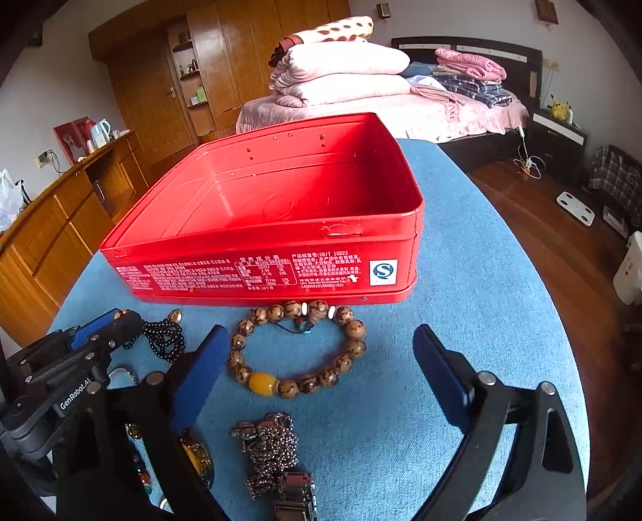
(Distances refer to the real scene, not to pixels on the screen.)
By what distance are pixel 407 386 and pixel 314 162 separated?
0.942ft

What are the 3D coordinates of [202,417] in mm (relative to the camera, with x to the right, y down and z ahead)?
(-70, 92, 113)

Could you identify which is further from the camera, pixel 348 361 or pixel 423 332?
pixel 348 361

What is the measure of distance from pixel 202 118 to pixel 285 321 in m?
3.620

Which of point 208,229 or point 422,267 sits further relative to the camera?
point 208,229

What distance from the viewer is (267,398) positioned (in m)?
0.120

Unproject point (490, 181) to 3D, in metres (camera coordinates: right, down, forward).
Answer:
(1.032, -0.497, 1.188)

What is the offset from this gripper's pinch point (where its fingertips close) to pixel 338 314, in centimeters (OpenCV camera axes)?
(0.9, -0.6, 1.5)

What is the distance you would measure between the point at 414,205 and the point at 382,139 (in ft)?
0.445

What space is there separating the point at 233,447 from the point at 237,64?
3.557m

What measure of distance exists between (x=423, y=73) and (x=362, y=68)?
4.478 ft

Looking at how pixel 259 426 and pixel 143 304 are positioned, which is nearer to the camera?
pixel 259 426

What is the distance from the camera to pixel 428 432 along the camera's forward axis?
0.093 meters

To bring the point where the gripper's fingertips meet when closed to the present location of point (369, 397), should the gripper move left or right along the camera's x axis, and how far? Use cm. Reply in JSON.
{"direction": "right", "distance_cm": 2.4}

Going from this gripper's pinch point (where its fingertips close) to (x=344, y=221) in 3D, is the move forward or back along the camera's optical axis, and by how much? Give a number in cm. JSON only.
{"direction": "back", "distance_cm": 1.9}

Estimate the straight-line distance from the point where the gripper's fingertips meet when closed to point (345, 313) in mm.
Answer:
20

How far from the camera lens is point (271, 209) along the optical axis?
0.254 m

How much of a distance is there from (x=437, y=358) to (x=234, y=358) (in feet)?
0.362

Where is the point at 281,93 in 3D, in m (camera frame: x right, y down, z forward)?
(-0.220, -0.928, 1.107)

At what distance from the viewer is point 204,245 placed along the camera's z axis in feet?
0.417

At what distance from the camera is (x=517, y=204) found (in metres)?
1.008

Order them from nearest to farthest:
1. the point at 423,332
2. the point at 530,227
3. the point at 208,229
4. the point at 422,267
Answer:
the point at 423,332
the point at 422,267
the point at 208,229
the point at 530,227

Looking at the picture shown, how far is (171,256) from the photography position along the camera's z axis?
0.447 feet

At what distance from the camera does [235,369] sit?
0.419ft

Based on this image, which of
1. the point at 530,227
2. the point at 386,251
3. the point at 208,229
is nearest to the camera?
the point at 386,251

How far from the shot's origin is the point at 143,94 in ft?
7.182

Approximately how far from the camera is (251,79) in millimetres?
2470
